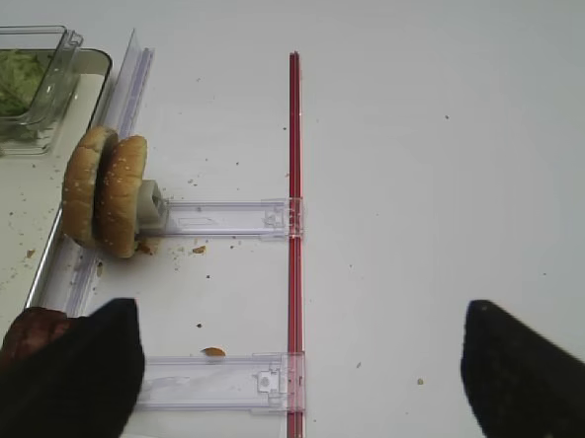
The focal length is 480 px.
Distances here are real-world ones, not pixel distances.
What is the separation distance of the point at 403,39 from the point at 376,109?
0.111 m

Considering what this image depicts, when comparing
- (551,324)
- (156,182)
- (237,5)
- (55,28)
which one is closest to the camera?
(551,324)

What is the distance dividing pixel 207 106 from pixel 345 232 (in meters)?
0.192

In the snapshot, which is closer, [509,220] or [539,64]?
[509,220]

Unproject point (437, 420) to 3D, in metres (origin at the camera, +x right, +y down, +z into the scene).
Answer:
(0.094, 0.131, 0.317)

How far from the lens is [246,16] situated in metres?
0.540

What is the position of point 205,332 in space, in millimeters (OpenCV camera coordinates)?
(-63, 82, 352)

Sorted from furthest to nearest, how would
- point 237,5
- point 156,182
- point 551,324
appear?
1. point 237,5
2. point 156,182
3. point 551,324

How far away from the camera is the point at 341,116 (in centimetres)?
45.2

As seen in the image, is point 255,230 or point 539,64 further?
point 539,64

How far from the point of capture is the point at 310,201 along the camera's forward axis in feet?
1.314

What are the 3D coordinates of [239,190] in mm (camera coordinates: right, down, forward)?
(-45, -24, 407)

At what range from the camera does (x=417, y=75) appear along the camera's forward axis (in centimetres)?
47.9

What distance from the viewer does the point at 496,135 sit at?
0.432 m

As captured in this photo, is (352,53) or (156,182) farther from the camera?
(352,53)

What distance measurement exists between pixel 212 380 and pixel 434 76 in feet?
1.149

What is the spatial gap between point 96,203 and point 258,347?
149 mm

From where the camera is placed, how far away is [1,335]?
0.353 m

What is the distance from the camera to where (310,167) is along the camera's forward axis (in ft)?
1.378

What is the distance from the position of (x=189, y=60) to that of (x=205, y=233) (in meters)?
0.214

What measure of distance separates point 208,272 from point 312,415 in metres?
0.129

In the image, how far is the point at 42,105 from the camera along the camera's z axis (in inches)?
16.41

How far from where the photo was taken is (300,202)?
0.400 metres
